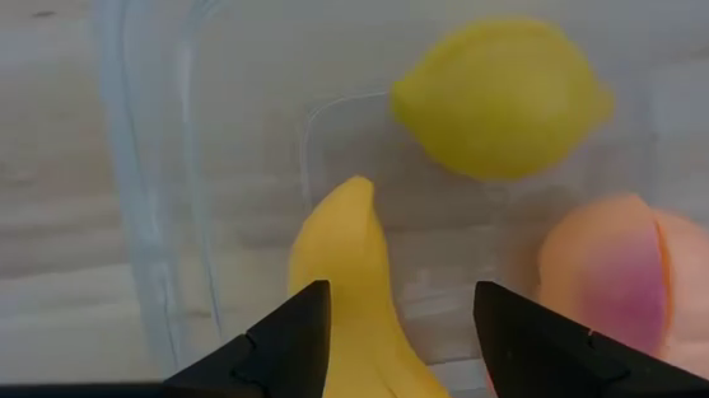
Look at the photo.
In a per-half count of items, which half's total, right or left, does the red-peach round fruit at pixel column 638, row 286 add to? right
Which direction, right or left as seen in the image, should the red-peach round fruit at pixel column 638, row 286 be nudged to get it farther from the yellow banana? right
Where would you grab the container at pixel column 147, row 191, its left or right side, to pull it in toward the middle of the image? right
